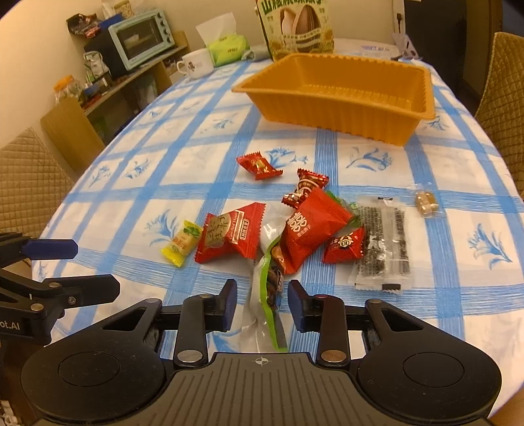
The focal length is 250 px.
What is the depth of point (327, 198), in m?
0.203
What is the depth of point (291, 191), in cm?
25.8
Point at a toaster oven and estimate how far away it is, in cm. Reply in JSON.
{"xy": [141, 37], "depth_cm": 95.4}
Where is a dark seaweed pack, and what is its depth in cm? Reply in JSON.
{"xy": [383, 242], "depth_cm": 17.5}
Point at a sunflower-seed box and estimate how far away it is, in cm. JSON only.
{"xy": [296, 29], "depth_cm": 50.0}
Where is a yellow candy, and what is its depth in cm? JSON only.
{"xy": [182, 242], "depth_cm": 23.3}
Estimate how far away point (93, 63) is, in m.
0.849
